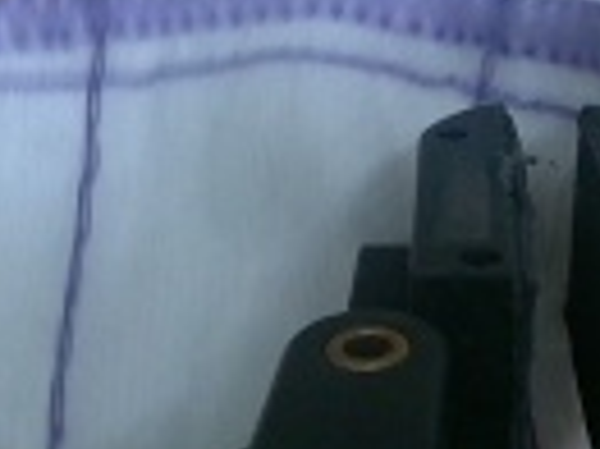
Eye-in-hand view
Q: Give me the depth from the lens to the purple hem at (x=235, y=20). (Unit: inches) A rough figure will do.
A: Around 5in.
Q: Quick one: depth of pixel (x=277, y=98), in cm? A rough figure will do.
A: Around 12cm.
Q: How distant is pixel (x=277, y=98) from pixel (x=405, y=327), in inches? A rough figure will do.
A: Around 2in.
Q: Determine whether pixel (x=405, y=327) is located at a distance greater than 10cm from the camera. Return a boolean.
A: False
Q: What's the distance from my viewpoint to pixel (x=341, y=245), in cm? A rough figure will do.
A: Around 11cm.
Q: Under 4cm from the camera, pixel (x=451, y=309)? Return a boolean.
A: False
